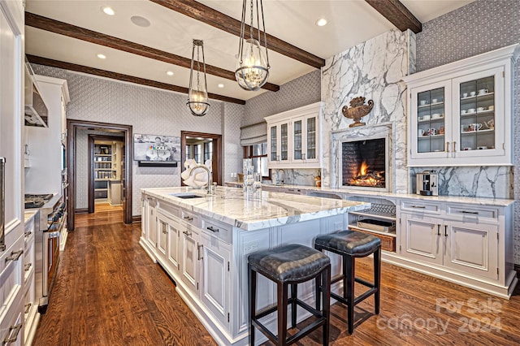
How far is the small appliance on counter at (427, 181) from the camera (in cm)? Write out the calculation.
Edge pixels: (427, 170), (427, 195)
Physical size ≈ 30.9 cm
Size in pixels = 195 - 170 = 25 px
Focal length ≈ 250 px
Depth = focal length * physical size / size in pixels = 250 * 30.9 / 25 = 309.0 cm
